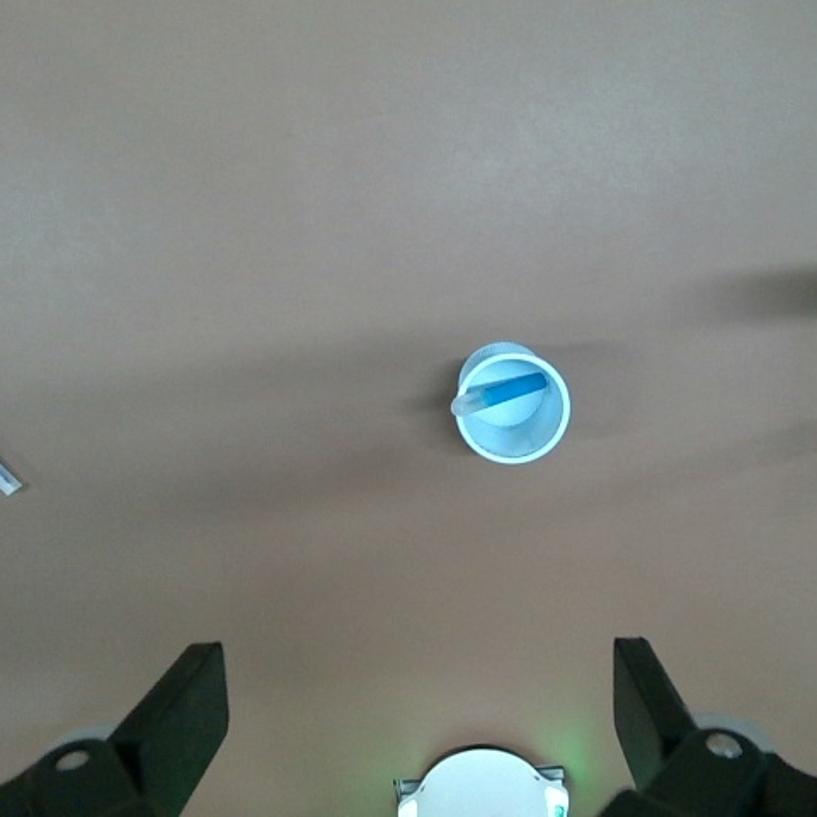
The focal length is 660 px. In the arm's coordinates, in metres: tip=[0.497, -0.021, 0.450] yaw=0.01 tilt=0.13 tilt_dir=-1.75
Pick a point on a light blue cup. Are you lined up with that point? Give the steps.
Light blue cup: pixel (514, 433)
Where the gripper would land: (458, 357)
Offset right in the picture ≈ 0.049 m
Offset up in the picture ≈ -0.060 m
Picture right, in the arm's axes = (cos(yaw), sin(yaw)) = (cos(0.01), sin(0.01)) = (1.000, 0.010)
Picture up, in the arm's axes = (-sin(yaw), cos(yaw)) = (-0.010, 1.000)
Move = offset right × picture right + offset up × picture up = 0.049 × (1.000, 0.010) + (-0.060) × (-0.010, 1.000) = (0.050, -0.060) m
Goal = tip + move = (0.497, -0.021) + (0.050, -0.060) = (0.547, -0.081) m
Length of the move = √(0.050² + (-0.060)²) = 0.078 m
Lined up (within 0.02 m)? 0.078 ≥ 0.02, so no
